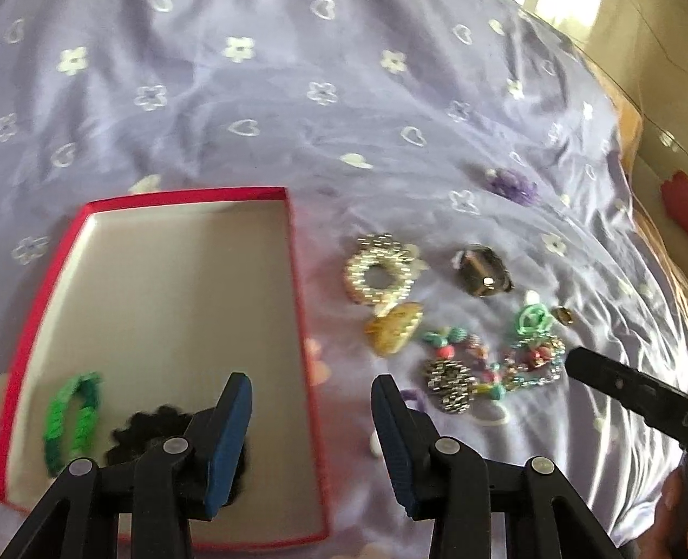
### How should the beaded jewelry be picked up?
Gently, without pulling on the strings.

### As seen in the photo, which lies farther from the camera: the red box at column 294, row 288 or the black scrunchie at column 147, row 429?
The red box is the farther one.

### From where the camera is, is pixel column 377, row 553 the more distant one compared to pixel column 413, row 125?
no

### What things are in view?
Red-rimmed box, bracelets, black scrunchie, gold hair clip, purple scrunchie, patterned sheet, gripper.

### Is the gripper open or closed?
The gripper is open.

